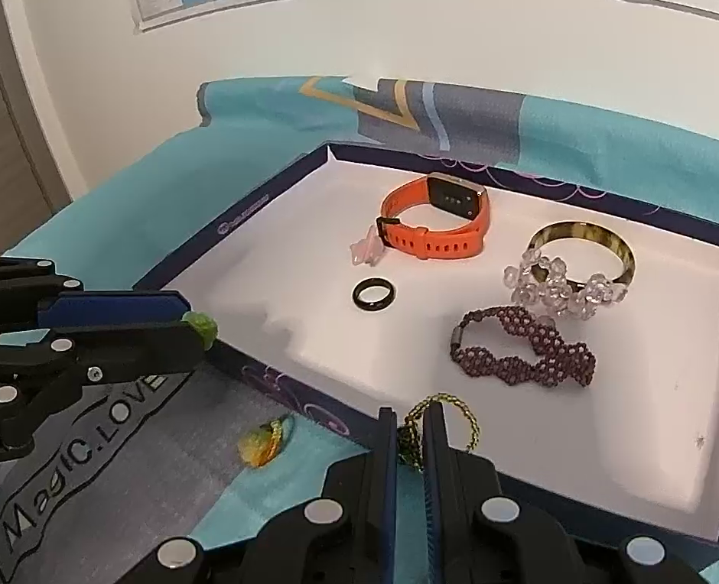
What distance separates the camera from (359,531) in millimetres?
76

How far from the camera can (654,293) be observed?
21.2 cm

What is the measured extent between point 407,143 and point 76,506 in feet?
1.27

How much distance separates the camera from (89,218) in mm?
408

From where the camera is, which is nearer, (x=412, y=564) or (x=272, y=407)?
(x=412, y=564)

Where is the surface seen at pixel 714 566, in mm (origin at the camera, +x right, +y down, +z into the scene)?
(124, 98, 110)

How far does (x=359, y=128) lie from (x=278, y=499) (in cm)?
37.0

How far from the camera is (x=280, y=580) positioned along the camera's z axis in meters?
0.06

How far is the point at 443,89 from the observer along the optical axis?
37.2 centimetres

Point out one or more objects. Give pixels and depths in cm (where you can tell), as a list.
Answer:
- green flower [203, 328]: 16.0 cm
- yellow-and-dark braided cord [450, 420]

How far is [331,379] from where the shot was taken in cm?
21.2

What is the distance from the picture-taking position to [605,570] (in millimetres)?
62

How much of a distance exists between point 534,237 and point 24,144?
4.696 feet

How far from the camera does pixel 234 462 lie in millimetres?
188

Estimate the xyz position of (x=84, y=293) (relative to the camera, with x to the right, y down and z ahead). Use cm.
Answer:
(-10.3, 0.0, 15.3)

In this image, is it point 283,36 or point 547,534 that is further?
point 283,36

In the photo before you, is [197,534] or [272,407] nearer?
[197,534]

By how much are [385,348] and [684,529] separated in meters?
0.15
